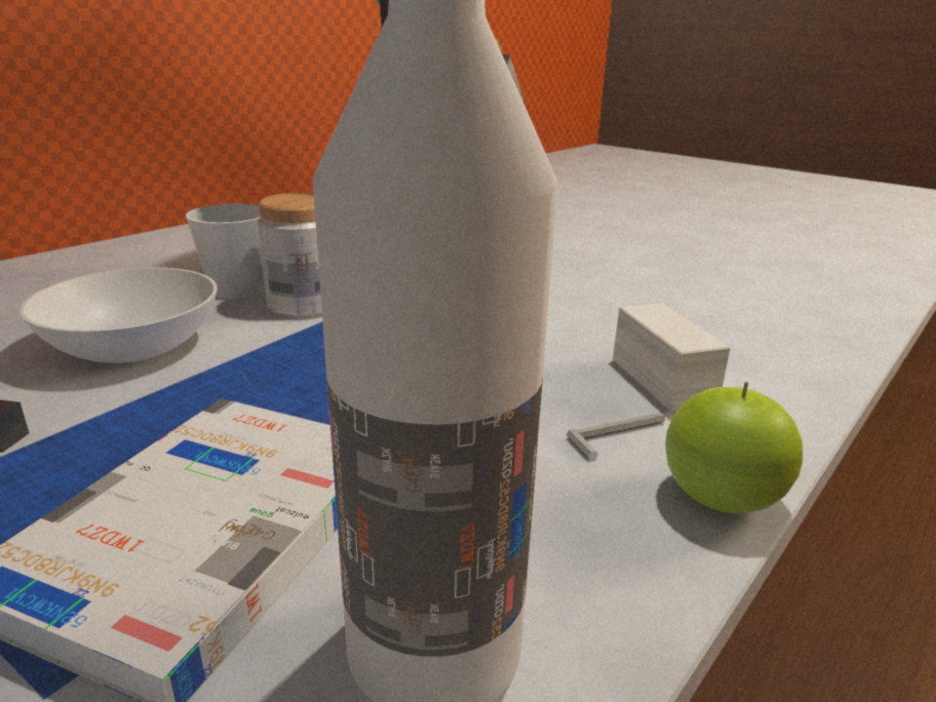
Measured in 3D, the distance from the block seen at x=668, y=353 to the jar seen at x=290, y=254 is 379 mm.
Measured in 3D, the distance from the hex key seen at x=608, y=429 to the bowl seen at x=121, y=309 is 496 mm.
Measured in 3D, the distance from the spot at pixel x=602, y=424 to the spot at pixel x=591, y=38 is 1481 mm.
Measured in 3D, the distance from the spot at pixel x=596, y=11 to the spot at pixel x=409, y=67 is 1712 mm.
